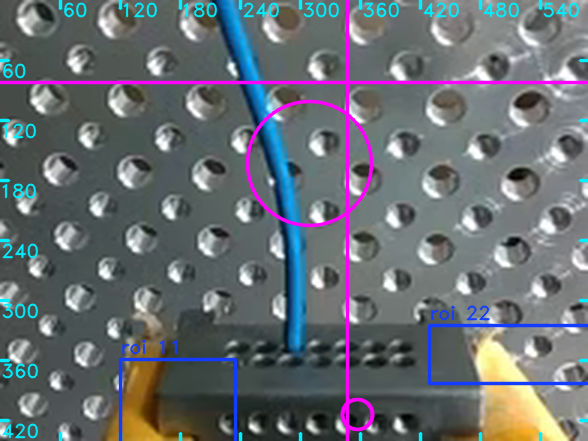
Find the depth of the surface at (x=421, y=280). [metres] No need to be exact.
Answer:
0.25m
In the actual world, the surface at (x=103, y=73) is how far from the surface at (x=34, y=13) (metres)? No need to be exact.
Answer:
0.02m
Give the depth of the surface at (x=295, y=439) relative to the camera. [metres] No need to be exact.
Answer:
0.13m
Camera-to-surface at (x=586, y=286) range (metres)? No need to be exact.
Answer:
0.24m
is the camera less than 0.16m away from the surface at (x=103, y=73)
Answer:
nope
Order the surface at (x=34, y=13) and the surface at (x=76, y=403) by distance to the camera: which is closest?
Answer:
the surface at (x=34, y=13)
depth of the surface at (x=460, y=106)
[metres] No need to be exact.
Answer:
0.22m
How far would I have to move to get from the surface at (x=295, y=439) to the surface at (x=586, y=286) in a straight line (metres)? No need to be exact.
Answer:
0.14m
